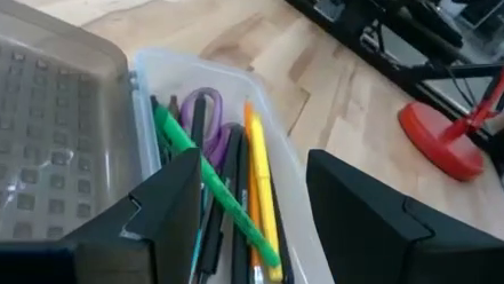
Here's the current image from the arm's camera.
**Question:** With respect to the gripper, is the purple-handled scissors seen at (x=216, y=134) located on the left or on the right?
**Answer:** left

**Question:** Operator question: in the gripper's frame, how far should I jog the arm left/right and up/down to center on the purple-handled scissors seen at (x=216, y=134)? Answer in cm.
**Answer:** left 1.5 / down 8.3

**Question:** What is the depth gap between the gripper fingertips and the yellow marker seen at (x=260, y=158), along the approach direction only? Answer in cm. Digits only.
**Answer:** 17.7

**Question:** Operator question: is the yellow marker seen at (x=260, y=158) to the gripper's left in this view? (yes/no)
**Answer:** No.

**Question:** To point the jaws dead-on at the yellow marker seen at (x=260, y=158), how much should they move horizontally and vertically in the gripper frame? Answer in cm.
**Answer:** right 2.1 / down 9.6

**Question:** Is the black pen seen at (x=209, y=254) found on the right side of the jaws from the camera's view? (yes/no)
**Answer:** No.

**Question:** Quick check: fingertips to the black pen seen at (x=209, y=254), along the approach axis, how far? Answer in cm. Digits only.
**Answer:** 9.2

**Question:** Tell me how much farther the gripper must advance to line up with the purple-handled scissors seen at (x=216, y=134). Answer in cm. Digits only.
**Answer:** 19.8

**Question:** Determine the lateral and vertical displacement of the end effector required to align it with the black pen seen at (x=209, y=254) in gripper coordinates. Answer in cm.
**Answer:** left 1.8 / down 11.9

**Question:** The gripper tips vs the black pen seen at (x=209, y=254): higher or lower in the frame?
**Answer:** Higher.

